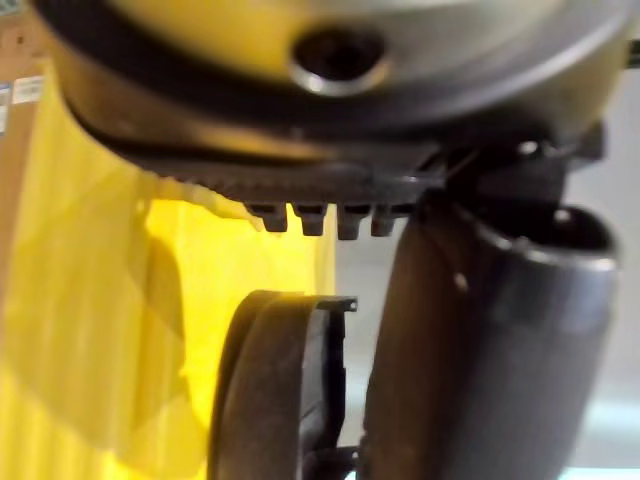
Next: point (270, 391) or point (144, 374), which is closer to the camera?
In this photo, of point (270, 391) and point (144, 374), the one closer to the camera is point (144, 374).
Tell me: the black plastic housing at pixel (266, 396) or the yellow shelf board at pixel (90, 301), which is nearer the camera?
For the black plastic housing at pixel (266, 396) versus the yellow shelf board at pixel (90, 301), closer to the camera is the yellow shelf board.
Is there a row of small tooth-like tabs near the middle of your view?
Yes, a row of small tooth-like tabs is visible near the middle.
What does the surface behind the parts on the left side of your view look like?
A bright yellow, ribbed surface
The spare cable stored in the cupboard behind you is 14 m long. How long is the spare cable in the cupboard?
The spare cable is 14 m long.
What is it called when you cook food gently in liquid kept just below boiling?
Simmering
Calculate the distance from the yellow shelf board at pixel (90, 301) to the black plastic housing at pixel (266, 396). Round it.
distance from the yellow shelf board at pixel (90, 301) to the black plastic housing at pixel (266, 396) is roughly 9 cm
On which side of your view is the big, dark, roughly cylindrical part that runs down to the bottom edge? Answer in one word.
Right
